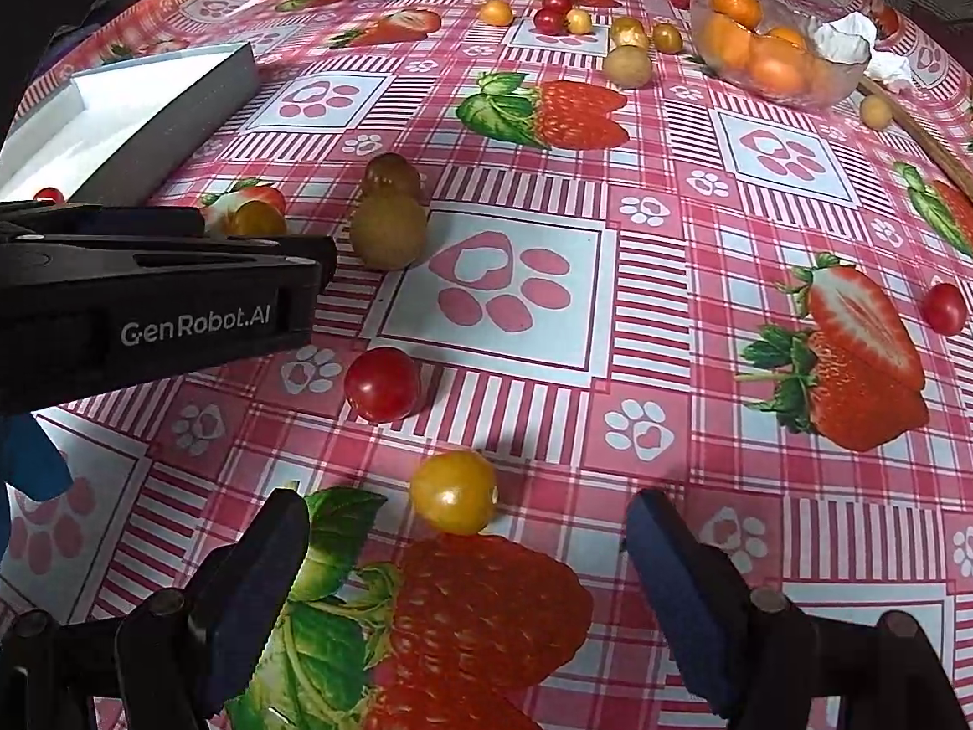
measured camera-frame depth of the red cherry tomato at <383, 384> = 12.9 cm
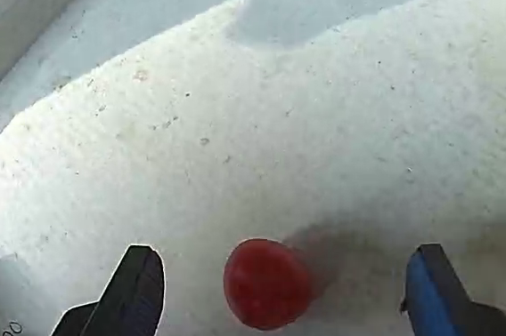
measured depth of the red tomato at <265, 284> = 12.9 cm
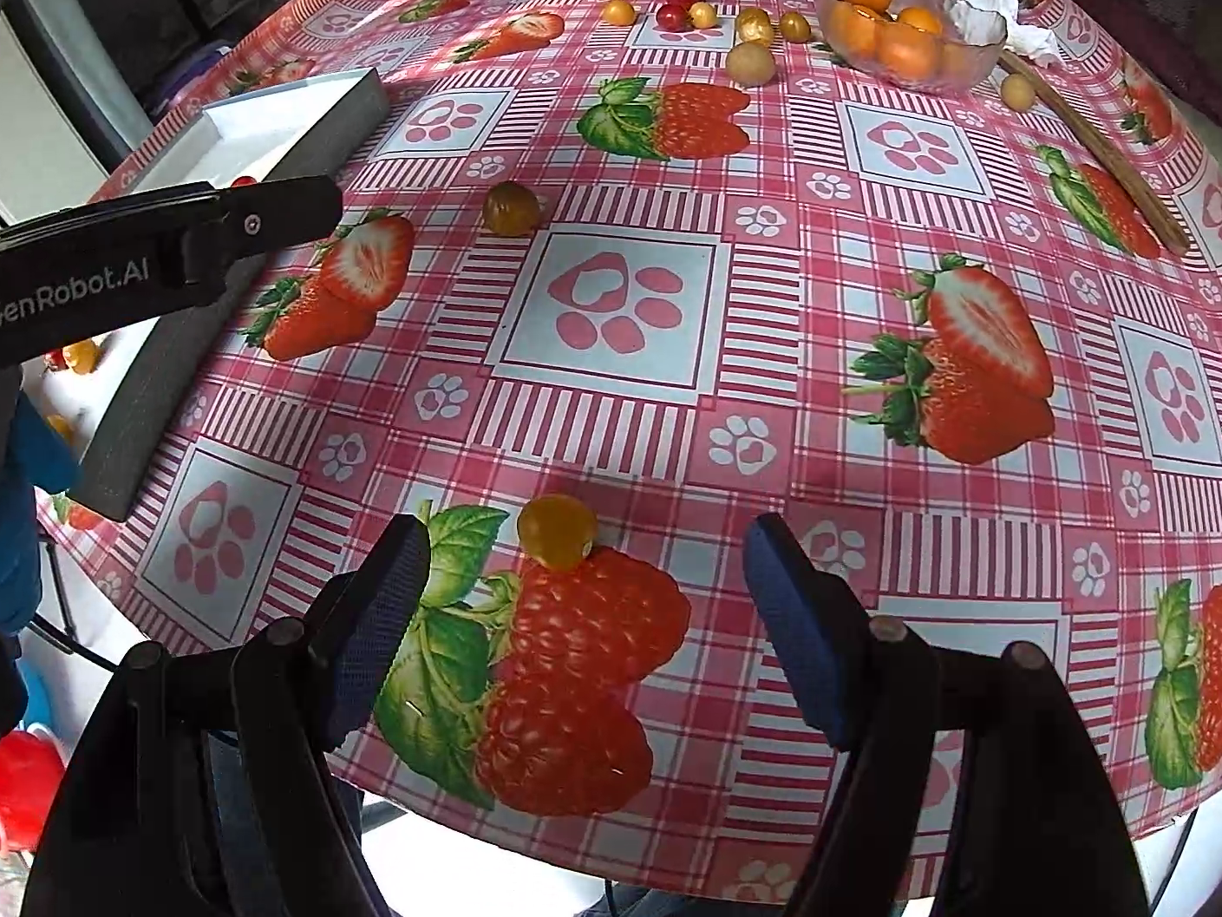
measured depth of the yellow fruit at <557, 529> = 13.0 cm
